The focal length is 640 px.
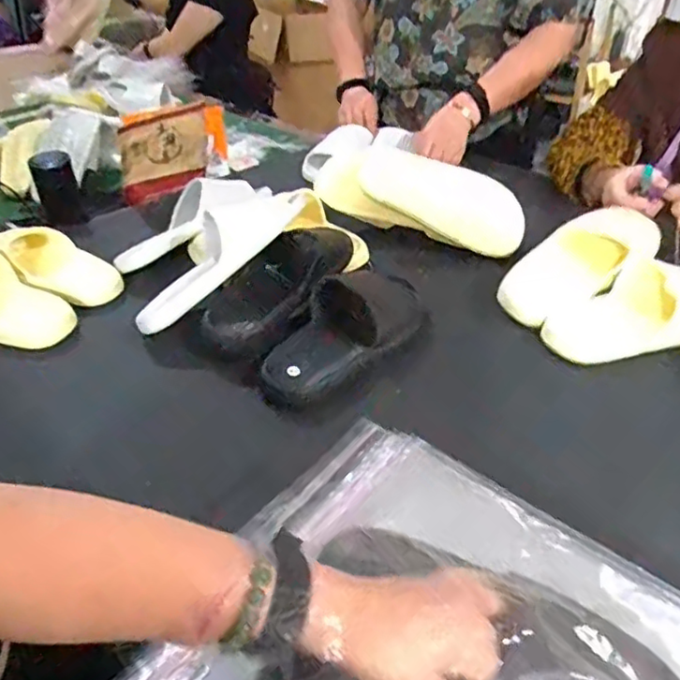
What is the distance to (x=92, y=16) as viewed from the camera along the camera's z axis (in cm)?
208.9

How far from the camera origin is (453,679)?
36.3cm

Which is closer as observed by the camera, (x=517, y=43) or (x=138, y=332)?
(x=138, y=332)

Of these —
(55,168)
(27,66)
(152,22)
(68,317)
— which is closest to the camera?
(68,317)

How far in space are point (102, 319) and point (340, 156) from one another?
0.43 m

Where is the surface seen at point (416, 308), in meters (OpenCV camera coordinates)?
(0.090, -0.037, 0.759)

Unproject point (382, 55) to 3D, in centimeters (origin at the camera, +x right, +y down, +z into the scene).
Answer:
(8.3, -56.3, 126.7)

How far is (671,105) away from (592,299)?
0.53 metres

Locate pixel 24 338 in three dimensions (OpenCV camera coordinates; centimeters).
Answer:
(-37.9, -0.2, 75.7)

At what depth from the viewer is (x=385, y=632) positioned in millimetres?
364

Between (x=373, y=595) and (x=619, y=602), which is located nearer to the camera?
(x=373, y=595)

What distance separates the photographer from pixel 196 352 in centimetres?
71.3

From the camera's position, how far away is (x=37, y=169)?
107.0 cm

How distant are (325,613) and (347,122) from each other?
1.04m

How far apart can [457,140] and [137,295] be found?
57.8 centimetres

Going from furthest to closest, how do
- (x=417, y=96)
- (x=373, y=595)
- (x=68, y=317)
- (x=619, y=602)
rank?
(x=417, y=96) → (x=68, y=317) → (x=619, y=602) → (x=373, y=595)

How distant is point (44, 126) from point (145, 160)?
551 mm

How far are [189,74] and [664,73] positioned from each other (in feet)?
4.44

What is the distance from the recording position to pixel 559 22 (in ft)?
3.50

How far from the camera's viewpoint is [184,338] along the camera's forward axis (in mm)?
727

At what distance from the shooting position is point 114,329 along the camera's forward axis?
77.6 centimetres

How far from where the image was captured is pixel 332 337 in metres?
0.71
